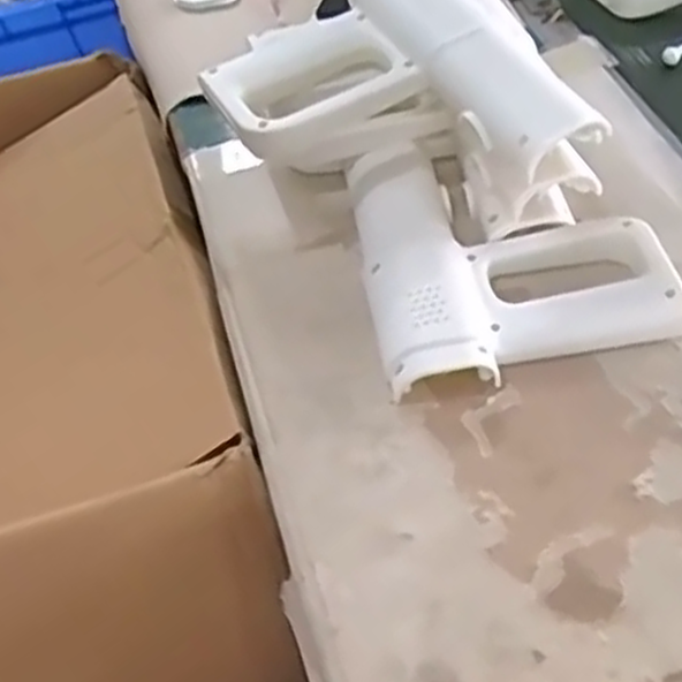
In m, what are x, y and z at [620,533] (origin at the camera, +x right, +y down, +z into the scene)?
(0.143, 0.099, 0.451)

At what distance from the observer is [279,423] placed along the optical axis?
53.1 centimetres

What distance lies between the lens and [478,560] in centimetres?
46.0

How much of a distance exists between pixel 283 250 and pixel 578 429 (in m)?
0.235

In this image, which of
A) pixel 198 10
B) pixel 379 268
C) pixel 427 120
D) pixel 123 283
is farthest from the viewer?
pixel 198 10

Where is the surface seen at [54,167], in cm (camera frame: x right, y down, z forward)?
(-23.1, -14.2, 76.2)

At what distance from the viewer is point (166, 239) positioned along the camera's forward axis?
0.676 metres

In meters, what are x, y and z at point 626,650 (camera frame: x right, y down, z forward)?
(0.134, 0.146, 0.416)

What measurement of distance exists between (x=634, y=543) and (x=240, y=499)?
0.709 ft

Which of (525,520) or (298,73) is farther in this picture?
(298,73)

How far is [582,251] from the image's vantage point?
55.5 centimetres

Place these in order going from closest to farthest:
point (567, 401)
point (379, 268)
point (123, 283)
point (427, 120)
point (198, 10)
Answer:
point (567, 401) → point (379, 268) → point (427, 120) → point (123, 283) → point (198, 10)

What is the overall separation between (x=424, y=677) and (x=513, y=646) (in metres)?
0.044

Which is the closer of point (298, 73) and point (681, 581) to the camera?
point (681, 581)

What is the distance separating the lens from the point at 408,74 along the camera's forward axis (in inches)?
22.28

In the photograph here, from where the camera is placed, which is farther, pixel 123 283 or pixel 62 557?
pixel 123 283

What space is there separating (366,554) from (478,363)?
122mm

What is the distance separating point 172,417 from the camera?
76.7cm

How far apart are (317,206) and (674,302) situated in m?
0.256

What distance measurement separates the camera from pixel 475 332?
20.44 inches

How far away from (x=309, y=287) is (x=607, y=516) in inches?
9.46

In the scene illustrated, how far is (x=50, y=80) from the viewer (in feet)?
2.676

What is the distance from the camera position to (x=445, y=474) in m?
0.493
